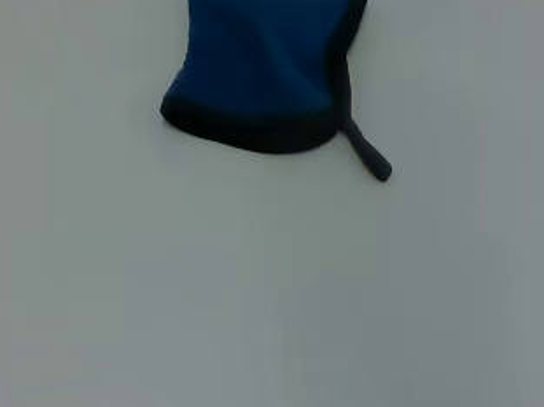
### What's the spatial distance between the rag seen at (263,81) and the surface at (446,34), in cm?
11.9

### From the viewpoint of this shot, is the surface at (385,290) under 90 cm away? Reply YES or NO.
YES

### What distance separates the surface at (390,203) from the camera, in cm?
57.0

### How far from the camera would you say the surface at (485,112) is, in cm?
60.5

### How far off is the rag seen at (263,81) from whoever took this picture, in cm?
59.6

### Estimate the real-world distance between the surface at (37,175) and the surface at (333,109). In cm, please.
16.7

